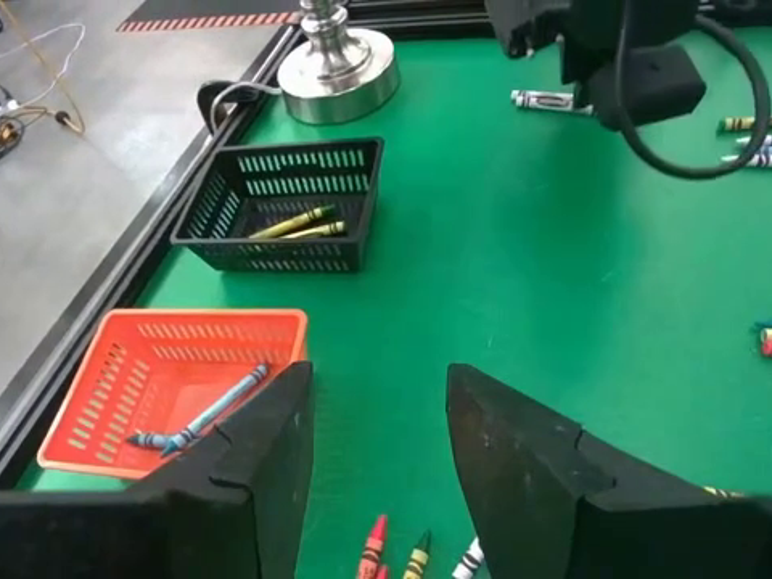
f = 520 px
Query: Need to move the gripper toward the orange tray @ (137, 386) — which way sideways should it go?
Result: left
Query: Alignment check: must the black tray @ (282, 203) move left or right in the picture to be in line with the fixed gripper?
Result: right
Query: Along the gripper's pointing axis, does a displacement of 80 centimeters leave the fingertips short of the plane level with the black tray @ (282, 203)? (Y/N)
Result: N
Query: When the orange tray @ (137, 386) is moved to the black tray @ (282, 203), is the motion up or down in the image?
Result: up
Query: If the camera-carrying gripper advances 35 centimeters, do the fingertips stop short of the point even with the orange tray @ (137, 386)? (Y/N)
Result: N
